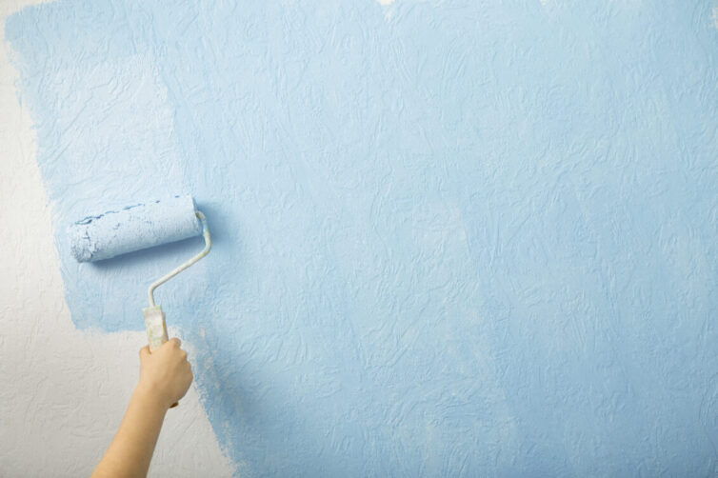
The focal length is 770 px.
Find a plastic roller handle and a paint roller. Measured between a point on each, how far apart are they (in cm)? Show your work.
Plastic roller handle: pixel (155, 329), depth ≈ 105.7 cm
Paint roller: pixel (138, 238), depth ≈ 105.7 cm
Gap in the image plane ≈ 12.8 cm
Depth gap = 105.7 - 105.7 = 0.0 cm
Straight-line distance = sqrt(gap in the image plane^2 + depth gap^2) = sqrt(12.8^2 + 0.0^2) = 12.8 cm
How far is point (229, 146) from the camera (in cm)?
110.6
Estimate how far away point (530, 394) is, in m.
1.144
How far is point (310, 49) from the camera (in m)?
1.104
